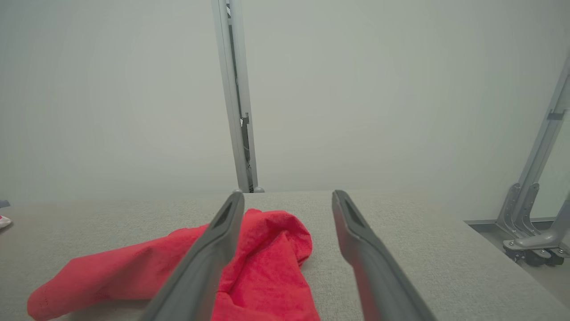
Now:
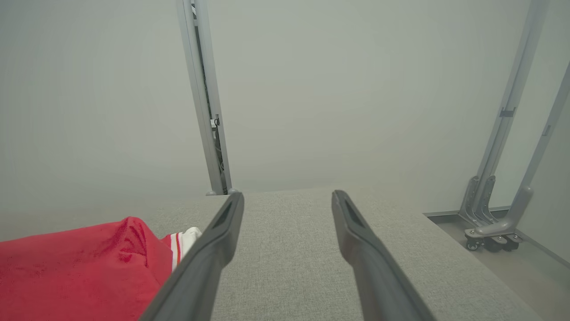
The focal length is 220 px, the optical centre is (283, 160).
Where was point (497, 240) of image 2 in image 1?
[539, 254]
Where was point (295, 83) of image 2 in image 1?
[325, 81]
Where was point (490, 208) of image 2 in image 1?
[531, 219]
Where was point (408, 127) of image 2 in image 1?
[445, 129]
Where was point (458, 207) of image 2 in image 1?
[495, 216]
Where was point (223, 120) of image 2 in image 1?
[252, 119]
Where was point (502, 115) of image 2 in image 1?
[550, 118]
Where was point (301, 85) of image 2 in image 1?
[331, 83]
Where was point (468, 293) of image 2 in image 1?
[521, 309]
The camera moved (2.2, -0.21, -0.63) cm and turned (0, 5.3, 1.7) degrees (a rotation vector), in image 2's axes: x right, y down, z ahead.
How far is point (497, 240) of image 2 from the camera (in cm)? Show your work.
In image 1: (539, 254)
Lens distortion: too large to triangulate
Estimated depth ≈ 76.8 cm
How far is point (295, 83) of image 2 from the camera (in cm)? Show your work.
In image 1: (325, 81)
Lens distortion: small
With the camera's turn undone = (325, 81) rotated by (0, -5.3, -1.7) degrees = (302, 81)
Parallax in x = 302 - 295 = 7 px, too small to triangulate
Estimated depth ≈ 65.5 cm
